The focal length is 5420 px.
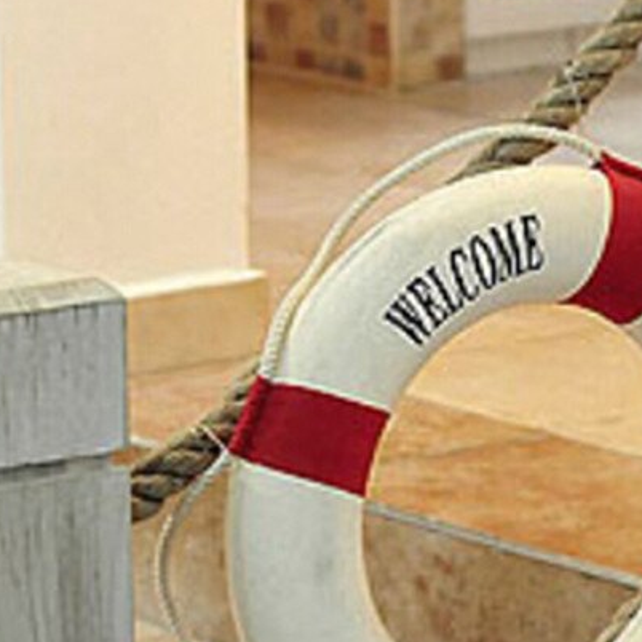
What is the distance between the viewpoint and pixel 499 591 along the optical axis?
4.52 metres

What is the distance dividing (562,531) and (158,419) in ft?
2.20

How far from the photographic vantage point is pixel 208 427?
11.9ft

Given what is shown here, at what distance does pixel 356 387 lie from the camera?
362 centimetres

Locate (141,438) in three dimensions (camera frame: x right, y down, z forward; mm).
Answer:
(-166, 108, 5016)

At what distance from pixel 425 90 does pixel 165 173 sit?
2.97 meters

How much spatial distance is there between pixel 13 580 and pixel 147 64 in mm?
2167

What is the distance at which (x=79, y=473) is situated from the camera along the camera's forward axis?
3.27m

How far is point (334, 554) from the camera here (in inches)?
142

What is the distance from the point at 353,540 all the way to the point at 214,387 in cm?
168

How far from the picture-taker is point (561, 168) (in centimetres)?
376

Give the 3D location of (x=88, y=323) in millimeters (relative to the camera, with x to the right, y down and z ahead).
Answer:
(-139, 2, 3253)

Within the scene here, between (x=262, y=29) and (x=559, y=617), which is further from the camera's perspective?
(x=262, y=29)

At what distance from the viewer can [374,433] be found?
3640mm

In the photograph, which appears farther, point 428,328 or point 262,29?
point 262,29

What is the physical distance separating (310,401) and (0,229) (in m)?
1.66

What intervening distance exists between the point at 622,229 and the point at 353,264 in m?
0.25

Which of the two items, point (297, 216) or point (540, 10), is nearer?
point (297, 216)

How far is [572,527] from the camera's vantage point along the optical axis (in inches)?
179

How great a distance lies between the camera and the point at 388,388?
365 cm

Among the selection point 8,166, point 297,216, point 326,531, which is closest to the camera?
point 326,531

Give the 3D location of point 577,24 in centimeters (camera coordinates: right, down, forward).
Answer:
(41, -47, 870)

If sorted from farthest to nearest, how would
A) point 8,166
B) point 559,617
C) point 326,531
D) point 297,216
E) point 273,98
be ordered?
point 273,98, point 297,216, point 8,166, point 559,617, point 326,531
